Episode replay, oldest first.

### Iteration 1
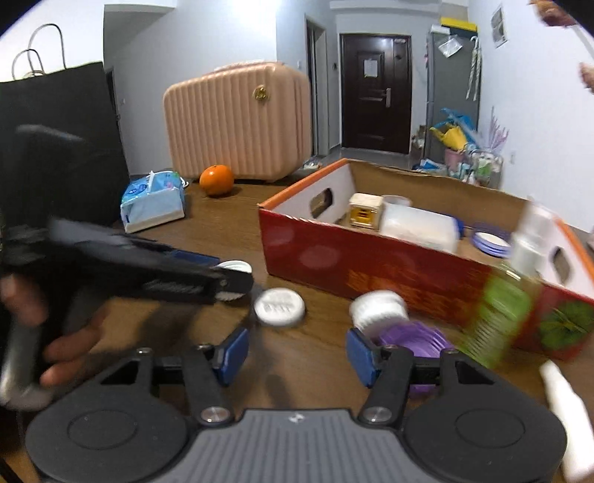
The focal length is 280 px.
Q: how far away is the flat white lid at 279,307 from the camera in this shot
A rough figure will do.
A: approx. 0.2 meters
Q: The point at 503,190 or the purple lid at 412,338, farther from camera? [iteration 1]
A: the point at 503,190
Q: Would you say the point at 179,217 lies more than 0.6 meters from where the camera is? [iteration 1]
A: no

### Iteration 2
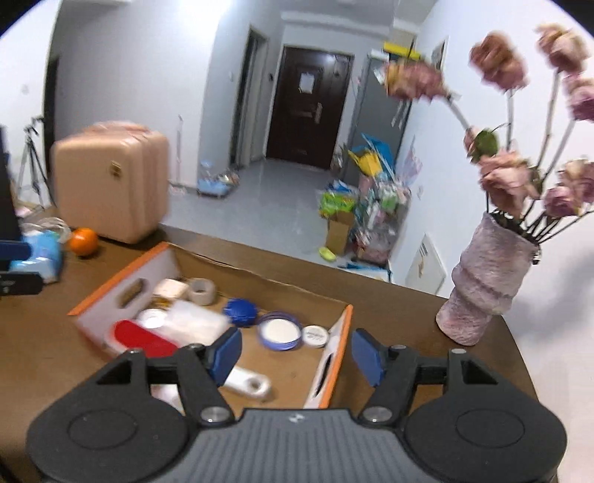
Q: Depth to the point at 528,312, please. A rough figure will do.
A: approx. 0.5 meters
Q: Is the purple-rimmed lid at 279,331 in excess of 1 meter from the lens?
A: no
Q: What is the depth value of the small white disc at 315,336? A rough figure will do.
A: approx. 0.4 meters
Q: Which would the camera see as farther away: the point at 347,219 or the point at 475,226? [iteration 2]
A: the point at 347,219
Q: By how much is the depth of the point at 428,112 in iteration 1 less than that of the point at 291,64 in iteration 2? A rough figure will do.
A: 1.4 meters
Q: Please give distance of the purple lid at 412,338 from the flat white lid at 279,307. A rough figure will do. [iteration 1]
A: approx. 0.1 meters
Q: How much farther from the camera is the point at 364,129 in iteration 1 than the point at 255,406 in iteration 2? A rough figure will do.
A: 3.9 meters
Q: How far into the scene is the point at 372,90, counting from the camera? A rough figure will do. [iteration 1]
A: approx. 3.8 meters
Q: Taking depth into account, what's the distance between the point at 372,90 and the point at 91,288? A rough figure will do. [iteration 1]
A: approx. 4.9 meters
